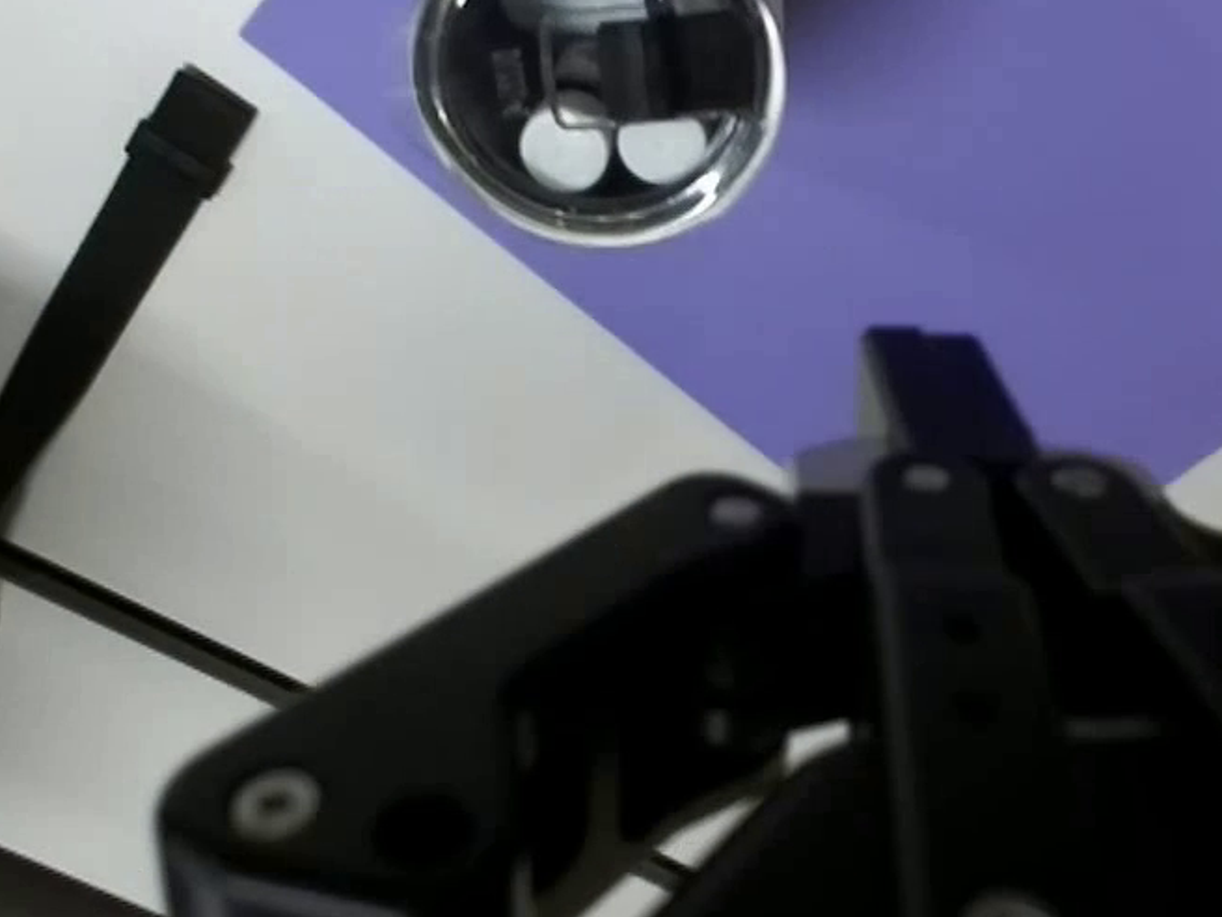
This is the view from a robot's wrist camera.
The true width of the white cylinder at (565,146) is 22 mm.
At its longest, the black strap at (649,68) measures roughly 37 mm.
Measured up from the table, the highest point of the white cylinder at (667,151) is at 91 mm.
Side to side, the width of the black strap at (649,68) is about 23 mm.
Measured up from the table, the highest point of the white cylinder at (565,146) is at 94 mm.
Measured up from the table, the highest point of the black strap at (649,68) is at 96 mm.
